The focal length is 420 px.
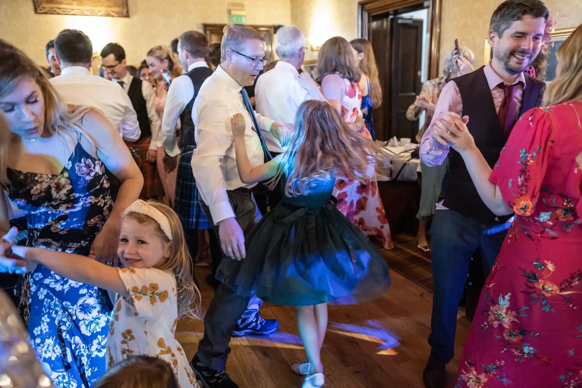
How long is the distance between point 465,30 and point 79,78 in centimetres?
399

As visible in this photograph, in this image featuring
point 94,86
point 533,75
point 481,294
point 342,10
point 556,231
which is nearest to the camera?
point 556,231

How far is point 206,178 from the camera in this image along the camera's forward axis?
1.70m

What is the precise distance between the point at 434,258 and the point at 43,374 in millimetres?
1590

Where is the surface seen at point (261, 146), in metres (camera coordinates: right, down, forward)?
(-0.14, -0.22, 1.96)

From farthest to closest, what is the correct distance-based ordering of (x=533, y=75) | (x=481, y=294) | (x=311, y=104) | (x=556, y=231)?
(x=533, y=75)
(x=311, y=104)
(x=481, y=294)
(x=556, y=231)

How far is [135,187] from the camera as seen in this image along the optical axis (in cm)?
151

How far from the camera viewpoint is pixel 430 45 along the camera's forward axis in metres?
5.07

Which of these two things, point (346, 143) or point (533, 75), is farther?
point (533, 75)

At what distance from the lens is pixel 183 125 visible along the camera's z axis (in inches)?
114

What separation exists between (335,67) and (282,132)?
1.15 metres

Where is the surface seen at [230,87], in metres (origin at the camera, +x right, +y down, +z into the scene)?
(-0.27, -0.47, 1.84)

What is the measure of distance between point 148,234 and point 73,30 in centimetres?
188

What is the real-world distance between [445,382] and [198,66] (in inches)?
97.1

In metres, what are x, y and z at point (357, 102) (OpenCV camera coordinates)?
(0.52, -0.72, 3.26)

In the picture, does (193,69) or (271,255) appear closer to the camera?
(271,255)

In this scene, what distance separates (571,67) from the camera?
1.20 meters

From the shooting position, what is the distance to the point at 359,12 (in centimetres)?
629

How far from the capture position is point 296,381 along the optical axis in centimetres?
201

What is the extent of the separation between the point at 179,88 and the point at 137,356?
2264 mm

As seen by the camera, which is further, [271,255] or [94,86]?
[94,86]

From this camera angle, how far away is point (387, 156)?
1.90 metres

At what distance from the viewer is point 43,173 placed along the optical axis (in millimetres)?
1357
